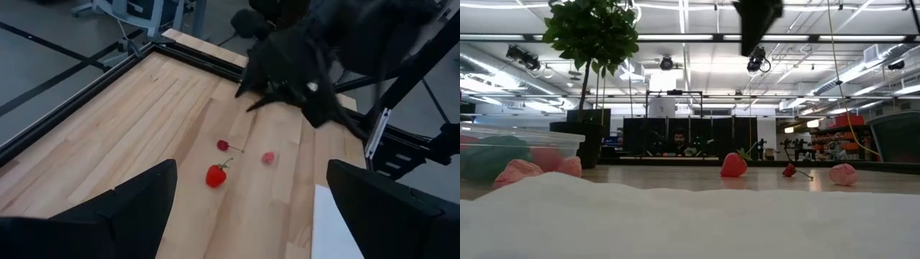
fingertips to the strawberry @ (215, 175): 44 millimetres left, then 189 millimetres down, then 318 millimetres forward
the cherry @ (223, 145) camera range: 558 millimetres
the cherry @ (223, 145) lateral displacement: 30 millimetres left
